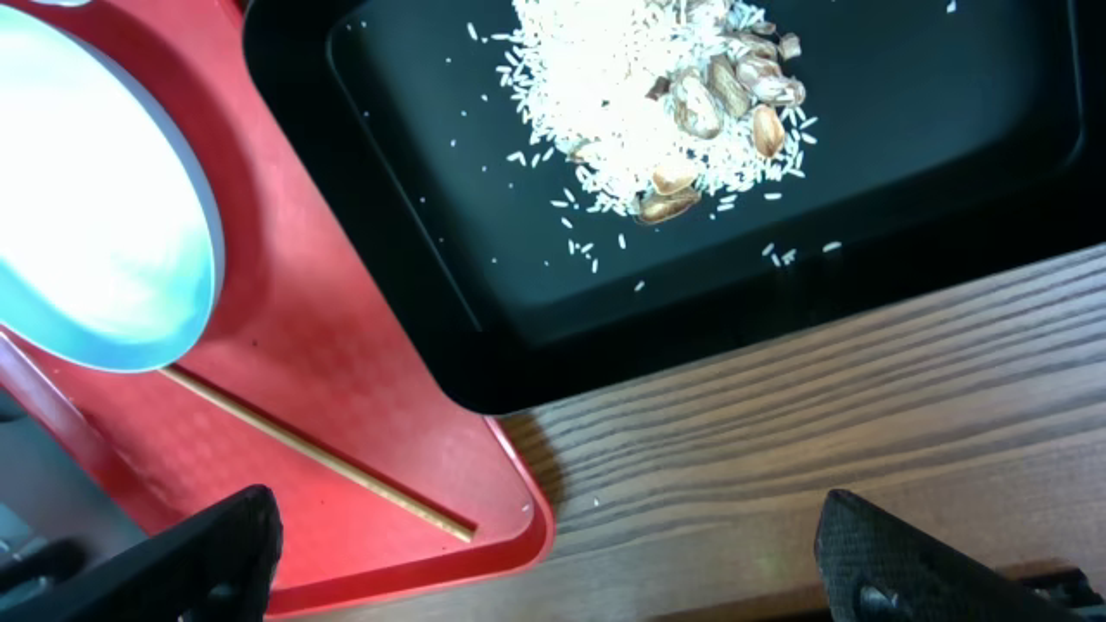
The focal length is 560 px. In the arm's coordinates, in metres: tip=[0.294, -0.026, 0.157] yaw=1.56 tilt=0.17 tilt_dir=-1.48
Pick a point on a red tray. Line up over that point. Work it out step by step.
Red tray: pixel (305, 351)
Going straight down, the gripper lands at: (615, 228)
Error right in the image ≈ -0.165 m
Error up in the image ≈ -0.082 m
Image right, in the arm's axes = (cos(yaw), sin(yaw)) = (cos(1.56), sin(1.56)) = (0.011, 1.000)
Image up, in the arm's axes = (-sin(yaw), cos(yaw)) = (-1.000, 0.011)
Move = error right × image right + error up × image up = -0.165 × (0.011, 1.000) + (-0.082) × (-1.000, 0.011) = (0.080, -0.166) m
Target = tip + move = (0.294, -0.026) + (0.080, -0.166) = (0.374, -0.192) m
Distance to move = √(0.080² + (-0.166)²) = 0.184 m
Lined up already (within 0.02 m)? 0.184 ≥ 0.02, so no
